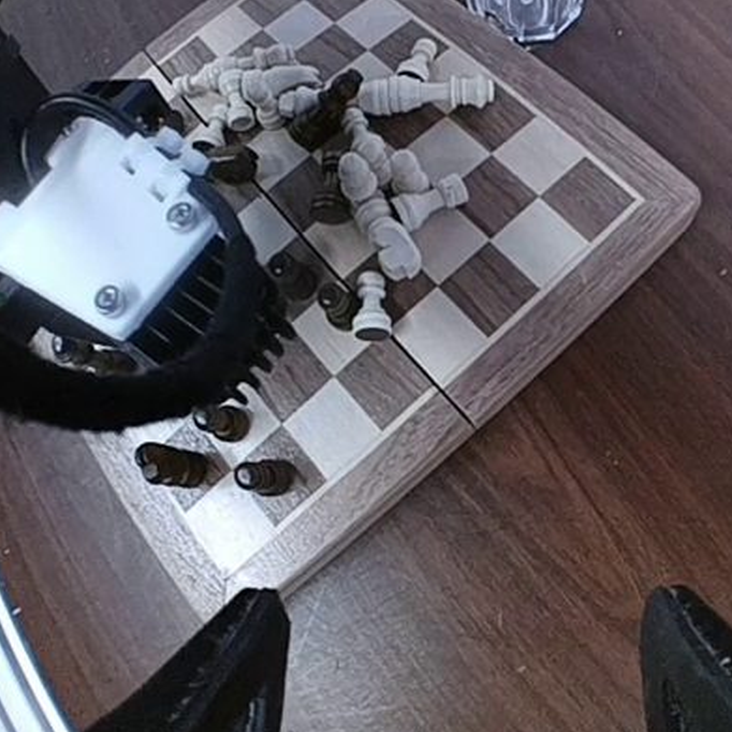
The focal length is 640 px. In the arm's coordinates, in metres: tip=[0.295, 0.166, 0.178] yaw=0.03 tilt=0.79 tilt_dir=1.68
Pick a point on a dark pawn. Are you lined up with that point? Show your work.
Dark pawn: pixel (321, 124)
Spot straight below the gripper: (494, 563)
Error right in the picture ≈ -0.072 m
Error up in the picture ≈ 0.190 m
Picture right, in the arm's axes = (cos(yaw), sin(yaw)) = (cos(0.03), sin(0.03)) = (1.000, 0.030)
Picture up, in the arm's axes = (-sin(yaw), cos(yaw)) = (-0.030, 1.000)
Move = error right × picture right + error up × picture up = -0.072 × (1.000, 0.030) + 0.190 × (-0.030, 1.000) = (-0.078, 0.188) m
Goal = tip + move = (0.295, 0.166) + (-0.078, 0.188) = (0.217, 0.354) m
Length of the move = √((-0.078)² + 0.188²) = 0.204 m
Lined up (within 0.02 m)? 0.204 ≥ 0.02, so no
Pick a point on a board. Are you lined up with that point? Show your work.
Board: pixel (575, 206)
Spot straight below the gripper: (494, 563)
Error right in the picture ≈ 0.040 m
Error up in the picture ≈ 0.148 m
Picture right, in the arm's axes = (cos(yaw), sin(yaw)) = (cos(0.03), sin(0.03)) = (1.000, 0.030)
Picture up, in the arm's axes = (-sin(yaw), cos(yaw)) = (-0.030, 1.000)
Move = error right × picture right + error up × picture up = 0.040 × (1.000, 0.030) + 0.148 × (-0.030, 1.000) = (0.036, 0.149) m
Goal = tip + move = (0.295, 0.166) + (0.036, 0.149) = (0.331, 0.315) m
Length of the move = √(0.036² + 0.149²) = 0.153 m
Lined up (within 0.02 m)? 0.153 ≥ 0.02, so no
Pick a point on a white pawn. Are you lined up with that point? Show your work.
White pawn: pixel (371, 324)
Spot straight below the gripper: (494, 563)
Error right in the picture ≈ -0.044 m
Error up in the picture ≈ 0.093 m
Picture right, in the arm's axes = (cos(yaw), sin(yaw)) = (cos(0.03), sin(0.03)) = (1.000, 0.030)
Picture up, in the arm's axes = (-sin(yaw), cos(yaw)) = (-0.030, 1.000)
Move = error right × picture right + error up × picture up = -0.044 × (1.000, 0.030) + 0.093 × (-0.030, 1.000) = (-0.047, 0.092) m
Goal = tip + move = (0.295, 0.166) + (-0.047, 0.092) = (0.248, 0.258) m
Length of the move = √((-0.047)² + 0.092²) = 0.103 m
Lined up (within 0.02 m)? 0.103 ≥ 0.02, so no
